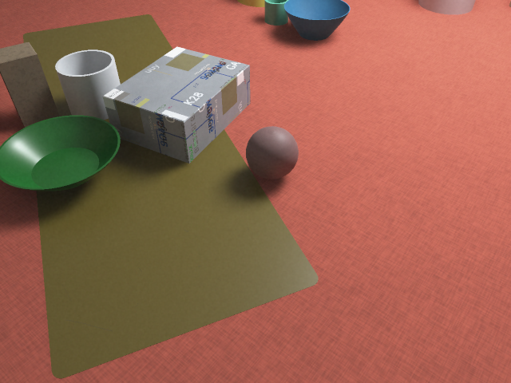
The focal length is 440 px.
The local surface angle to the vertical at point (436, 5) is 1 degree.
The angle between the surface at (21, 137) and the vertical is 41 degrees.
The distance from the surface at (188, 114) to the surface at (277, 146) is 9.8cm.
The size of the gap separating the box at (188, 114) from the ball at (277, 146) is 5.7cm.
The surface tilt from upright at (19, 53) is 89 degrees.
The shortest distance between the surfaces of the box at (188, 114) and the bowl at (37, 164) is 1.1cm.
